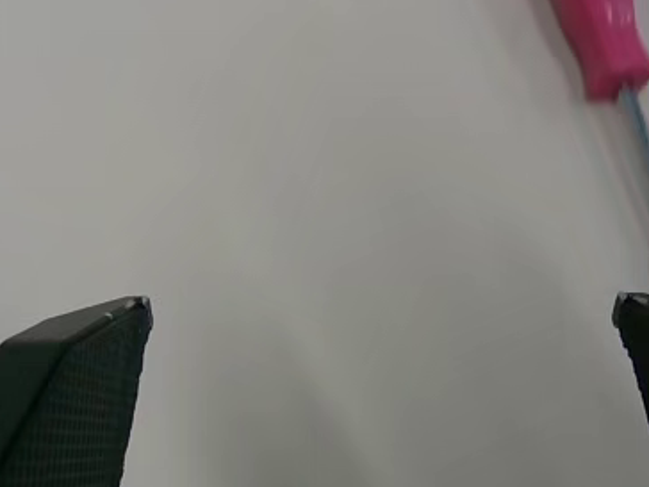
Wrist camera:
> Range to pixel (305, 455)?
0.175 m
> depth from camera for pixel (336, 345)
0.189 m
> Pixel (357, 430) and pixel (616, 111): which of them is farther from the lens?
Pixel (616, 111)
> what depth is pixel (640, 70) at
0.227 m
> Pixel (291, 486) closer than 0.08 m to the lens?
No
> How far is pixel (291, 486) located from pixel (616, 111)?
0.162 m
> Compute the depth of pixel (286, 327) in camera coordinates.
0.191 m
